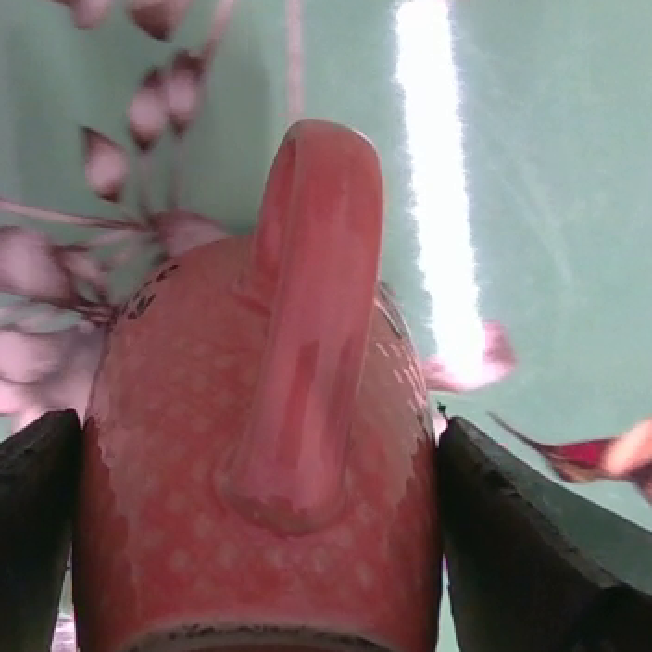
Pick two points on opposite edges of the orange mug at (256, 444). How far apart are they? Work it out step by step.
True span ~ 5.4 cm
Edge pixels: (86, 444), (432, 444)
Span in the image = 432 - 86 = 346 px
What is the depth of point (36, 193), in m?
0.16
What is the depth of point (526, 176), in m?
0.17
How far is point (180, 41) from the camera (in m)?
0.15
